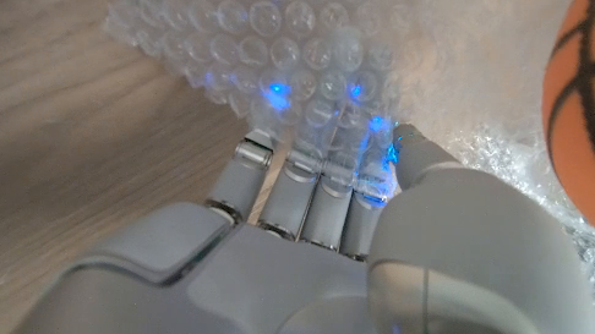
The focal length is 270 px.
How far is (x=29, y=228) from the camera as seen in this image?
0.489ft

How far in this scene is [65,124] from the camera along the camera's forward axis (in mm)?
132

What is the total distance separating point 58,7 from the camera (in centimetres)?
11.1

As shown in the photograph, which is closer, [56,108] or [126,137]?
[56,108]

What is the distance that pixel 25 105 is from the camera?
122 millimetres

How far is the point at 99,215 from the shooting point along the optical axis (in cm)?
16.5

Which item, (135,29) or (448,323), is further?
(135,29)

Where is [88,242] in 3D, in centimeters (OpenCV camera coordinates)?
(-11.9, 4.1, 17.1)

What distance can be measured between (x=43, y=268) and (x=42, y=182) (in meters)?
0.055

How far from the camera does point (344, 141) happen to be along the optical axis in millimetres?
122

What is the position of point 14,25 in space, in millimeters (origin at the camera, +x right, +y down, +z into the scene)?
(-96, -45, 108)

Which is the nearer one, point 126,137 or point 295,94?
point 295,94

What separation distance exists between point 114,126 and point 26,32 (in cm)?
4.2

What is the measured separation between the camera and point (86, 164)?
0.146m

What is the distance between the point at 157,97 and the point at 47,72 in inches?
1.50

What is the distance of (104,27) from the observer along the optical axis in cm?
12.0

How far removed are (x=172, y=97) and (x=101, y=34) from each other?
0.035 metres
